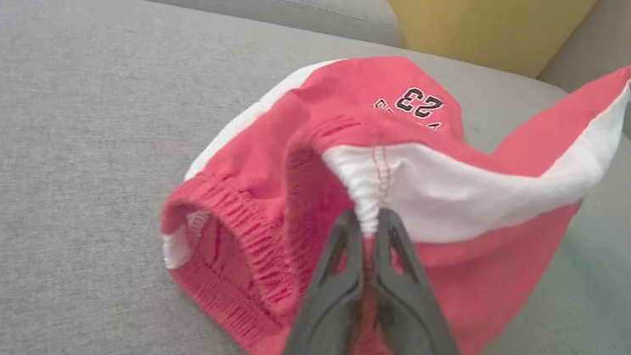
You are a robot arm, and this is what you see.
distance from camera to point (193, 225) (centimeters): 19.2
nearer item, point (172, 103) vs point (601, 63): point (172, 103)
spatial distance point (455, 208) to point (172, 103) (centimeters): 22.1
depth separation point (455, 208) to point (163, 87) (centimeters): 17.6
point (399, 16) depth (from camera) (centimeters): 78.4
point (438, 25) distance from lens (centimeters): 71.4
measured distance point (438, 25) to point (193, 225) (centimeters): 65.7
